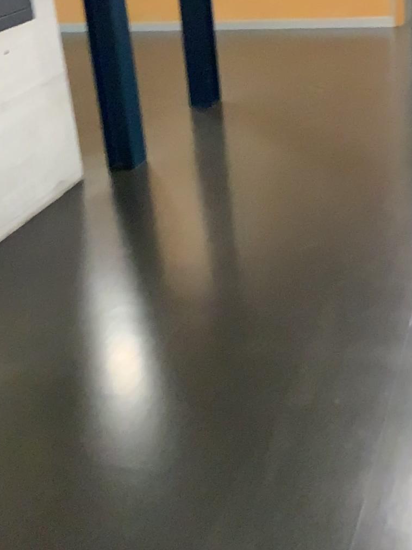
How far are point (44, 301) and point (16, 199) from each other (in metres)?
0.83

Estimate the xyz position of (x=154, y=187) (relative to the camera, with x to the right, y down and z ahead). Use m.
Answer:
(-0.24, -0.42, 4.10)

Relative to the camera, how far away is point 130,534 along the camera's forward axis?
2080mm

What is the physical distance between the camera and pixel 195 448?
2335 millimetres

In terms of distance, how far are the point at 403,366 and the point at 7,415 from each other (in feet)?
3.82

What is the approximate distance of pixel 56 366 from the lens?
2.78m

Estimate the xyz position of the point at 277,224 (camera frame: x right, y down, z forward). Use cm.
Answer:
(30, -21, 358)

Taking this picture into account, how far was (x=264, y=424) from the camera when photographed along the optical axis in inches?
94.4

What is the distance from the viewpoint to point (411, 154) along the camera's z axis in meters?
4.14

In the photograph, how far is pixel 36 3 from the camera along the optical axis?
3.85 meters

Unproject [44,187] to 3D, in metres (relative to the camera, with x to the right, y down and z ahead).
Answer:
(-0.75, -0.41, 4.06)

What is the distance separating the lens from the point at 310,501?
2.11 meters

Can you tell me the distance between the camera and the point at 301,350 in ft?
8.90

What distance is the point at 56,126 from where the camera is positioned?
410 centimetres
